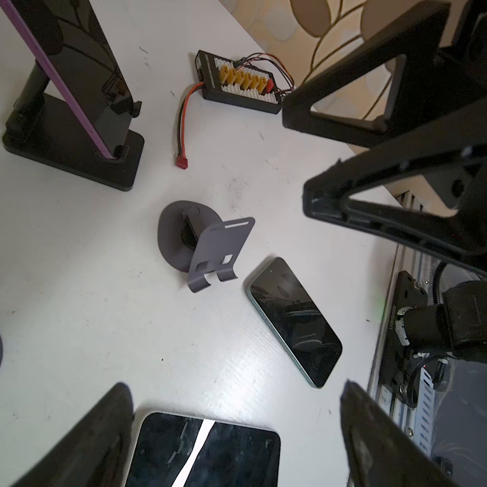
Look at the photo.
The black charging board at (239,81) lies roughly 427mm from the fingertips.
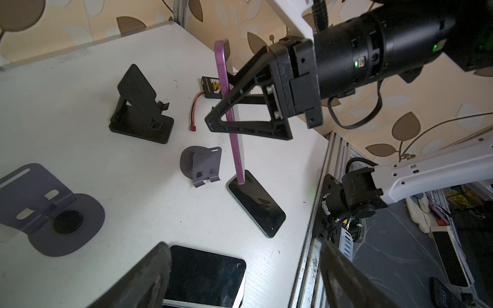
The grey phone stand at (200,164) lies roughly 263mm from the fingertips.
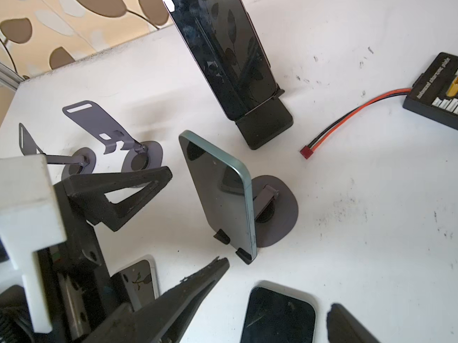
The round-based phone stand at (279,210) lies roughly 205mm from the fingertips.
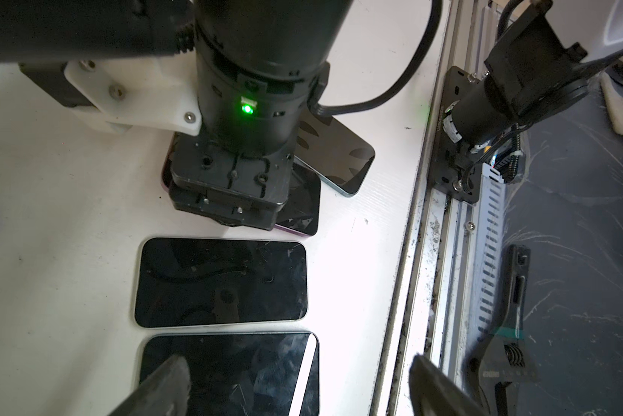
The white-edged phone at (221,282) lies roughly 148mm from the fingertips.
